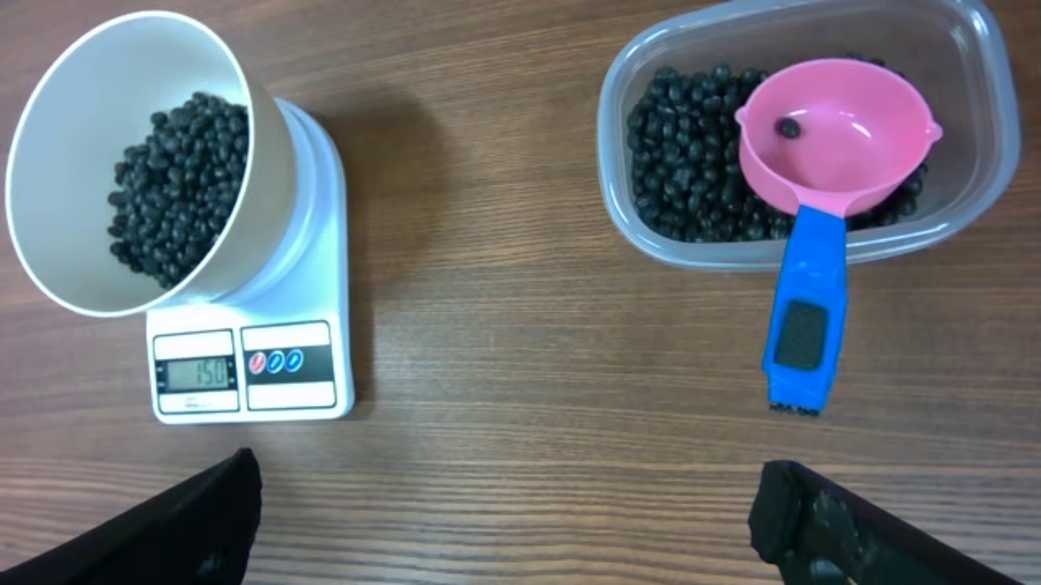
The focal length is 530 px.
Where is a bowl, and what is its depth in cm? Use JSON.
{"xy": [150, 57], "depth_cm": 30.8}
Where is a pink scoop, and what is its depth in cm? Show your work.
Location: (833, 169)
Edge pixels: (766, 199), (891, 73)
Span in pixels = √((891 - 766)² + (199 - 73)²) = 177 px
Physical span ≈ 7.6 cm
Depth = focal length × physical span / span in pixels = 530 × 7.6 / 177 = 22.8 cm
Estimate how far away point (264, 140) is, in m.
0.268
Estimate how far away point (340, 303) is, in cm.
33.0
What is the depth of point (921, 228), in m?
0.208
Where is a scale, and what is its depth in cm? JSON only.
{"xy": [251, 348], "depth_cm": 34.3}
